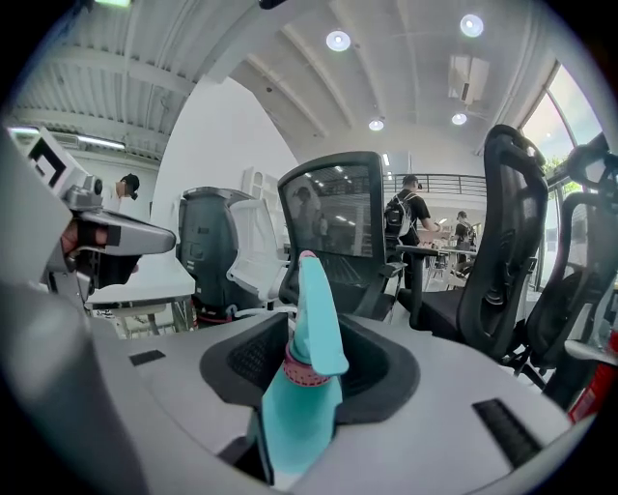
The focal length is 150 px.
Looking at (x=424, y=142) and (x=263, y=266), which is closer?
(x=263, y=266)

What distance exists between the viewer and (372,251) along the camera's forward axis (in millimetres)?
463

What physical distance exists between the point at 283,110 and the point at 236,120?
12.284 ft

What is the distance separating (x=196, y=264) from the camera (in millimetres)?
948

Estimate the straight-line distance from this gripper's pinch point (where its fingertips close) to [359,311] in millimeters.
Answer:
415

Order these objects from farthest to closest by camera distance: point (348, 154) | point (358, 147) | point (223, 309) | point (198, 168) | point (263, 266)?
point (358, 147) → point (198, 168) → point (223, 309) → point (263, 266) → point (348, 154)

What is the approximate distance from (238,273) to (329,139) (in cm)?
683.3

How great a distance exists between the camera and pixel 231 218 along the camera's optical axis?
101.1 centimetres

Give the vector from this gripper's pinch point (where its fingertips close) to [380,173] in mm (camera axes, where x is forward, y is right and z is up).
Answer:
(245, 199, 245)

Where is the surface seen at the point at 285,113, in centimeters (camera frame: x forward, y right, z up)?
(455.7, -96.9, 510.6)

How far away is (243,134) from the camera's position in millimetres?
2243

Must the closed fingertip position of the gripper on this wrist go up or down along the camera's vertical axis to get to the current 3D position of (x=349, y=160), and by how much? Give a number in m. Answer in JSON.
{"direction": "up", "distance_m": 0.297}

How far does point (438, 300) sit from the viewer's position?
1.687 feet

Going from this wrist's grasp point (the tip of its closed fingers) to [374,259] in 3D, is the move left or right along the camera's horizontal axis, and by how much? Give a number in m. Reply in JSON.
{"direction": "right", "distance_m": 0.222}

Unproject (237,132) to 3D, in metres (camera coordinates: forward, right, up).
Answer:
(2.116, -1.325, 2.021)

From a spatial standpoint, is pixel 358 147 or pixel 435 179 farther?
pixel 358 147

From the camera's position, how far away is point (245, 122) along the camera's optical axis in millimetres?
2208

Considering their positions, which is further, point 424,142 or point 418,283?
point 424,142

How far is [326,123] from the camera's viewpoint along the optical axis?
200.56 inches

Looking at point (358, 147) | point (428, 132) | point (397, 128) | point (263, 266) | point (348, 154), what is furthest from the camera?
point (358, 147)

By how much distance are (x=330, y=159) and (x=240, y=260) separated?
0.886 metres

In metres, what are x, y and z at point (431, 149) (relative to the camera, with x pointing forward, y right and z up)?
(3.530, 4.030, 3.166)

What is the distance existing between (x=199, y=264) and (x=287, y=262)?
72.4 cm

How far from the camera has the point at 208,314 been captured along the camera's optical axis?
0.935m

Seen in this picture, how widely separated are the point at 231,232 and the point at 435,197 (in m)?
5.136

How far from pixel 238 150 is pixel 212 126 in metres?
0.623

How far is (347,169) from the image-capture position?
402 millimetres
